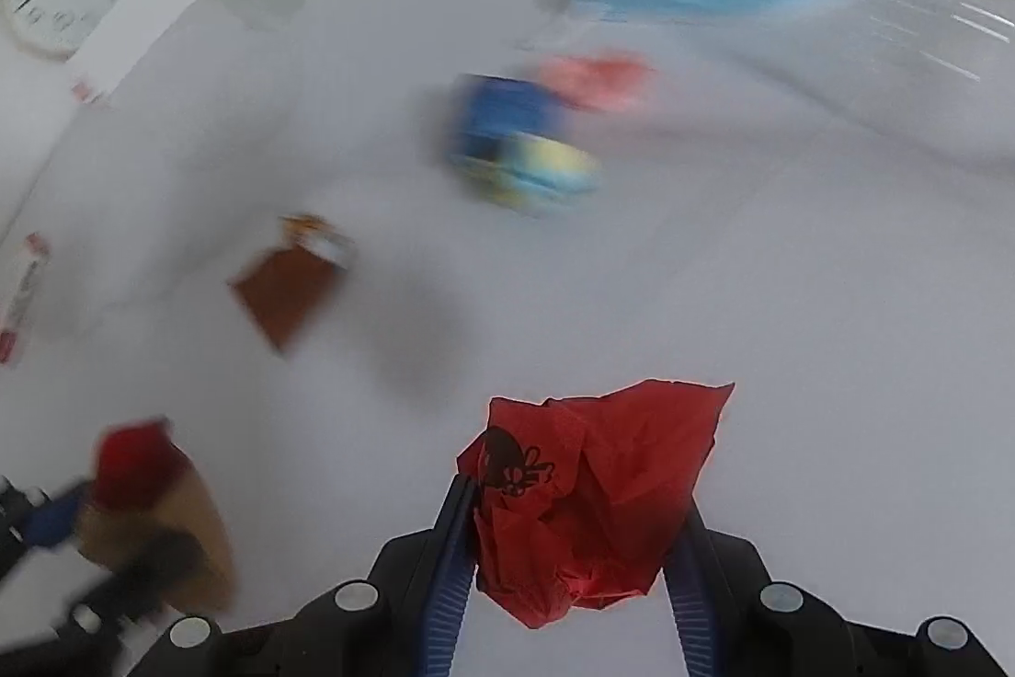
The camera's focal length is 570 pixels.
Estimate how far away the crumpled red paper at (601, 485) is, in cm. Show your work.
Actual span: about 4.2 cm
Edges: (590, 397), (616, 603)
Span in pixels = sqrt((616 - 590)^2 + (603 - 397)^2) = 208 px
Depth = focal length * actual span / span in pixels = 570 * 4.2 / 208 = 11.5 cm
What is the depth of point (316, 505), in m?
0.218
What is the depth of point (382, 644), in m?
0.072
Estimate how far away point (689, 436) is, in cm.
11.0
